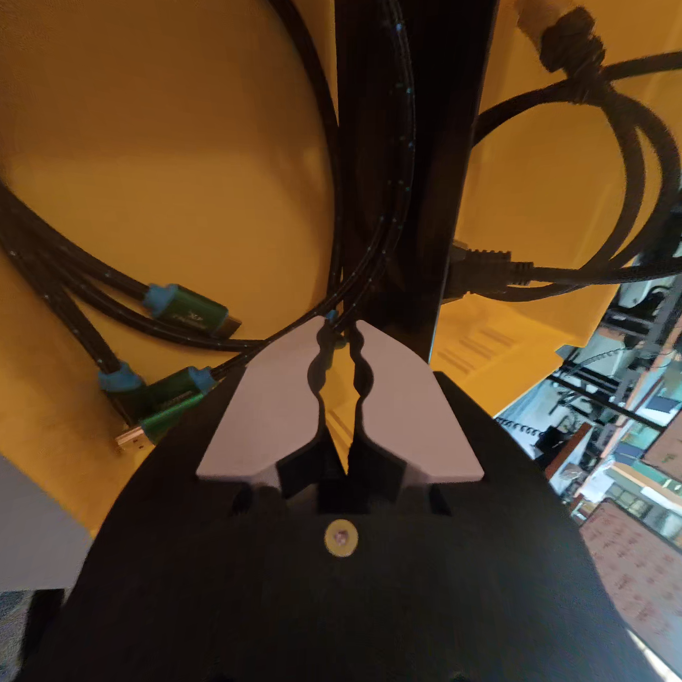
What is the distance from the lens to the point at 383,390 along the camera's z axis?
0.285 ft

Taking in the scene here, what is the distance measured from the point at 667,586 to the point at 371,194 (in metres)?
1.23

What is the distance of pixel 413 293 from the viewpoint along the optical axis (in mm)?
126

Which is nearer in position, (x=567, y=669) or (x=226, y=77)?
(x=567, y=669)

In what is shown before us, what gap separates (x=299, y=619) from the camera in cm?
4.1

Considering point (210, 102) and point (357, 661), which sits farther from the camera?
point (210, 102)

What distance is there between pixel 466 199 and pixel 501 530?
227 mm

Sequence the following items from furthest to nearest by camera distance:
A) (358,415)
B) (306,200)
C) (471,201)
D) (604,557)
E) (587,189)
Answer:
(604,557) → (471,201) → (587,189) → (306,200) → (358,415)

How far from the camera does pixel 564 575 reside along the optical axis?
0.05 metres

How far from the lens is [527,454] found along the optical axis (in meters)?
0.07

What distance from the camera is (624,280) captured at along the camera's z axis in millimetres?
117

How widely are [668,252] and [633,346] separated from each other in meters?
1.05

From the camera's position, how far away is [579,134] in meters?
0.16

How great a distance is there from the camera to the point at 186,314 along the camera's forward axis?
0.426 feet

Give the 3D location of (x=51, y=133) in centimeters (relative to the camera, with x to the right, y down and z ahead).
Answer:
(-9.4, -6.7, 9.3)

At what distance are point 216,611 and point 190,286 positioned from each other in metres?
0.12

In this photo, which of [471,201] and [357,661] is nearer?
[357,661]

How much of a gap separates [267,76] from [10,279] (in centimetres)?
12.1

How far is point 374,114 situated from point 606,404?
129.2cm

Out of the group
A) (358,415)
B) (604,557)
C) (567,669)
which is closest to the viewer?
(567,669)

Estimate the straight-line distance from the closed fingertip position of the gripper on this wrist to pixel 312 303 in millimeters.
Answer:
39

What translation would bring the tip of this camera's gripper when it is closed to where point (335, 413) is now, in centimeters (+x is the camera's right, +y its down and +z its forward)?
(-0.3, 5.3, 3.1)

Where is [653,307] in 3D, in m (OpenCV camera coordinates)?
(2.756, -0.299, 2.521)

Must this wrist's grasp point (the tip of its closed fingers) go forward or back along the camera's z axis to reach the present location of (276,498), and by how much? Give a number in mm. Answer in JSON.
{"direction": "back", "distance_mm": 86}

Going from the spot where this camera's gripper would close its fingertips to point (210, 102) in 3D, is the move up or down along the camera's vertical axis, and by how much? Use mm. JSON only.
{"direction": "up", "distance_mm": 85}

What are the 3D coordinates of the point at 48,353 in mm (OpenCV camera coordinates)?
(-102, 4, 100)

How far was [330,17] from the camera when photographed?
0.398ft
